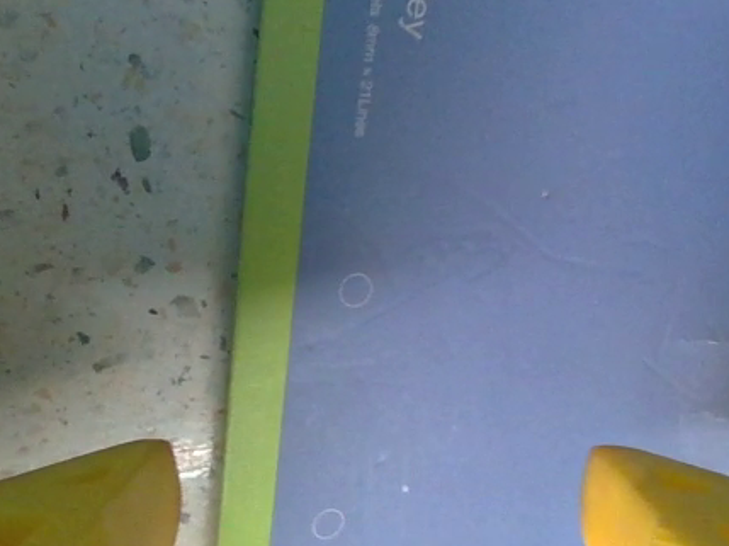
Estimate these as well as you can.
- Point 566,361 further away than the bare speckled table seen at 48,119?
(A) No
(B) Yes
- (B) Yes
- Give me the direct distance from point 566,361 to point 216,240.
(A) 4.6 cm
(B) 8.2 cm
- (B) 8.2 cm
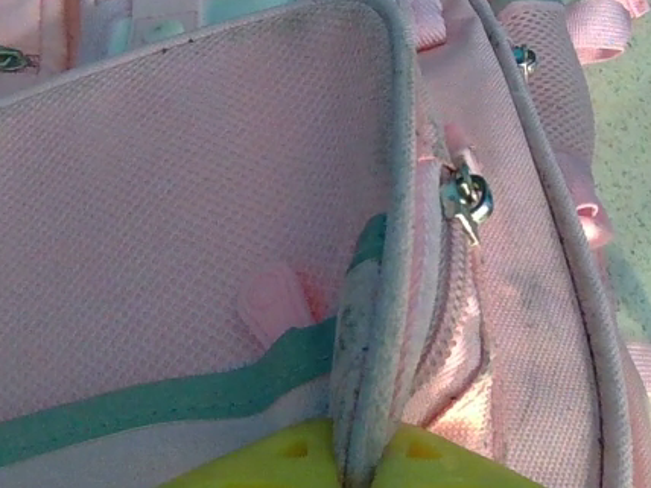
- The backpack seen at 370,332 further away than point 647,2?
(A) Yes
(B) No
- (B) No
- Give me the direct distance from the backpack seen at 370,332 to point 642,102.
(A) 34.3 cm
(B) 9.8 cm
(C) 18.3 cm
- (A) 34.3 cm
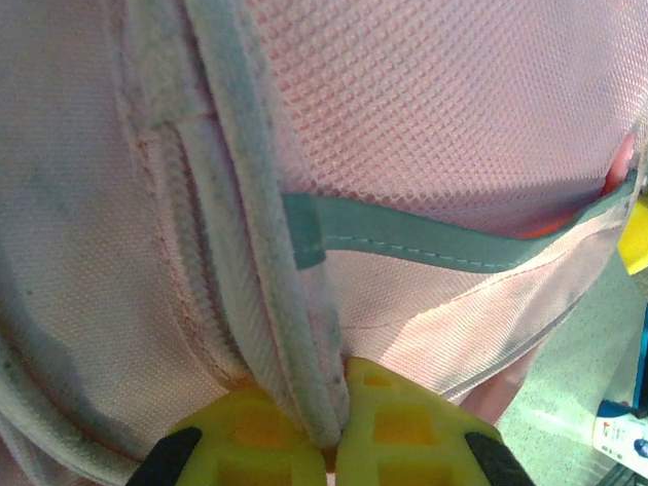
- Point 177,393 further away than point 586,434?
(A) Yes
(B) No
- (B) No
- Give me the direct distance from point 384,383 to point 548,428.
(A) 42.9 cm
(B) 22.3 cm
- (A) 42.9 cm
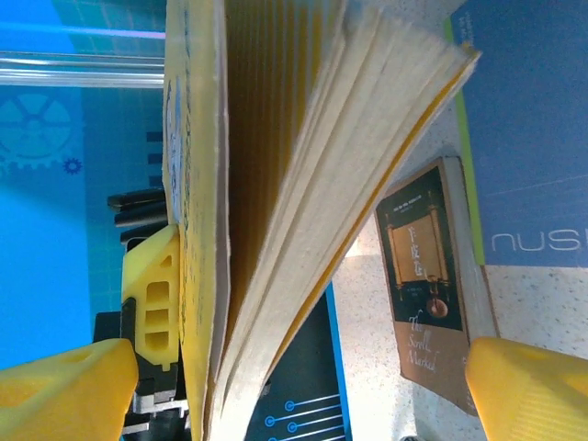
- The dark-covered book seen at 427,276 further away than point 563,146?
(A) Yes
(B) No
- (A) Yes
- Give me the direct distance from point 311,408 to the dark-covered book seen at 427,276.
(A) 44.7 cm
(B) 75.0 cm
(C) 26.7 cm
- (A) 44.7 cm
